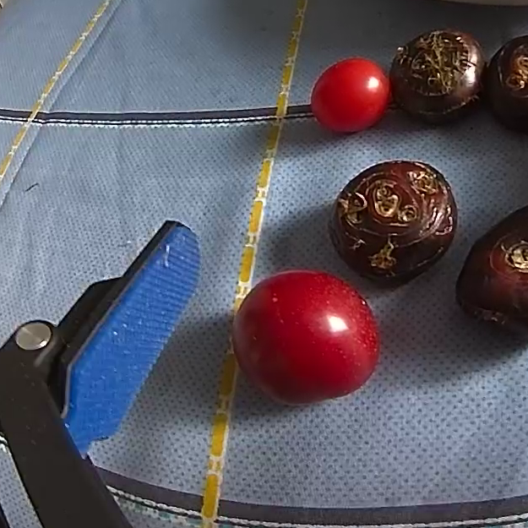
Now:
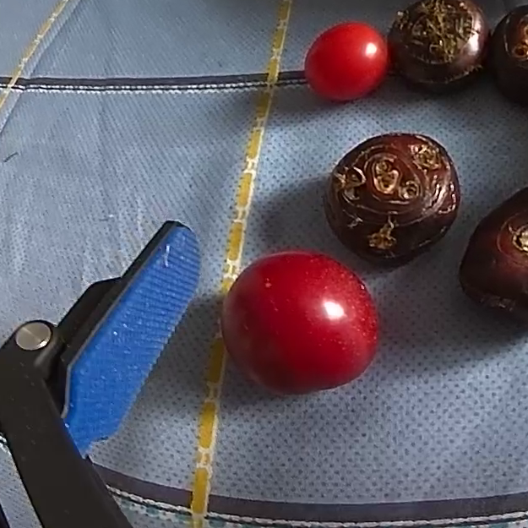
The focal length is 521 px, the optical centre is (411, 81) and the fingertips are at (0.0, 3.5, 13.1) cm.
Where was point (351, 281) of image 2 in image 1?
[352, 297]
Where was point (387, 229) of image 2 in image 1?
[387, 250]
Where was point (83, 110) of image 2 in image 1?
[101, 143]
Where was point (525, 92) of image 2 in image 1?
[520, 120]
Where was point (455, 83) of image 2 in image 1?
[453, 113]
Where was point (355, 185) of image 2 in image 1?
[357, 209]
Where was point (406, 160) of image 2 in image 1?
[405, 185]
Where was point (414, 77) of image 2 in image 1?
[414, 109]
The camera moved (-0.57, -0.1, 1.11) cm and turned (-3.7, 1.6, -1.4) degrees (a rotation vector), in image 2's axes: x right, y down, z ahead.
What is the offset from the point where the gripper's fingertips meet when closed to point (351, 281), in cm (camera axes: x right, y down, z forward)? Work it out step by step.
Same point in image 1: (352, 297)
Lens distortion: too large to triangulate
Depth by eye ≈ 12.3 cm
Right of the camera ≈ -1.5 cm
Down from the camera ≈ 5.0 cm
From the fingertips = (right, down, depth) - fingertips = (-1.5, 5.0, 12.3) - (0.0, 3.5, 13.1) = (-1.5, 1.5, -0.8) cm
Between the fingers? maybe
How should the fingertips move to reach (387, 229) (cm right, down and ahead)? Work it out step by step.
Same point in image 1: (387, 250)
Lens distortion: small
Without the rotation = (387, 250) rotated by (3.7, -1.6, 1.4) degrees = (369, 213)
Disparity in x = 369 - 387 = -18 px
Pixels from centre = 369 - 411 = -42 px
Depth = (focal length · move right - pixels from centre · move ahead) / disparity = (521 · (-0.57) - (-42) · 1.11) / (-18) = (-296.97 - (-46.62)) / (-18) = -250.35 / (-18) = 13.9 cm
Right of the camera ≈ -0.7 cm
Down from the camera ≈ 4.1 cm
From the fingertips = (right, down, depth) - fingertips = (-0.7, 4.1, 13.9) - (0.0, 3.5, 13.1) = (-0.7, 0.6, 0.8) cm
Between the fingers? maybe
